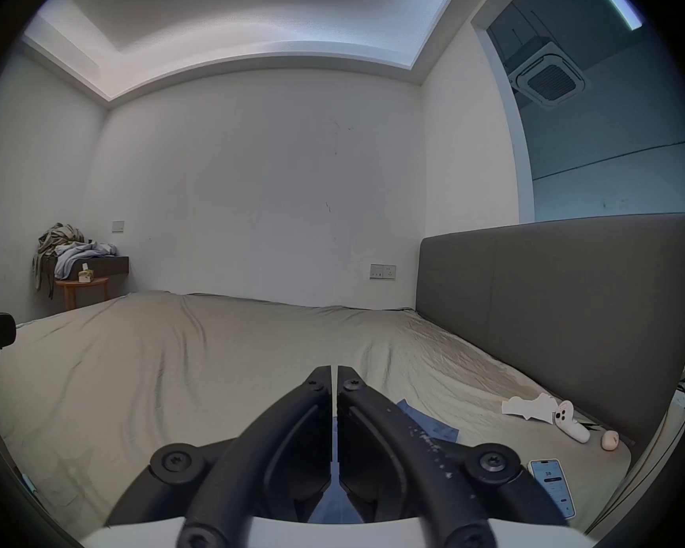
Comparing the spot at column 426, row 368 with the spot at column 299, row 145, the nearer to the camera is the spot at column 426, row 368.
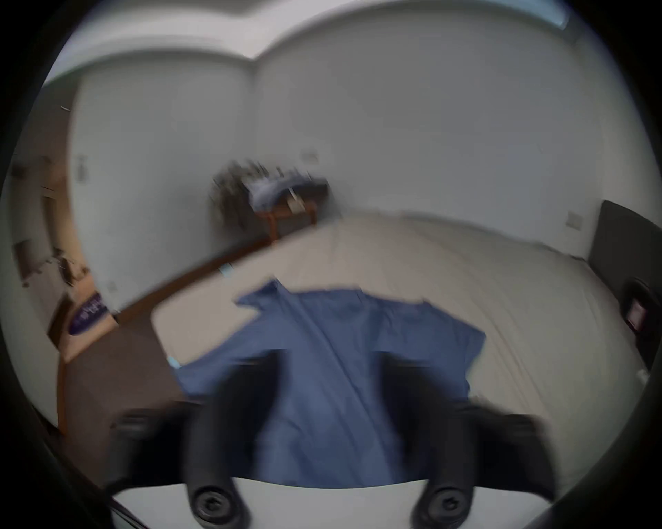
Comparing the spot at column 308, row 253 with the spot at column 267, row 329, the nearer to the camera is the spot at column 267, row 329.
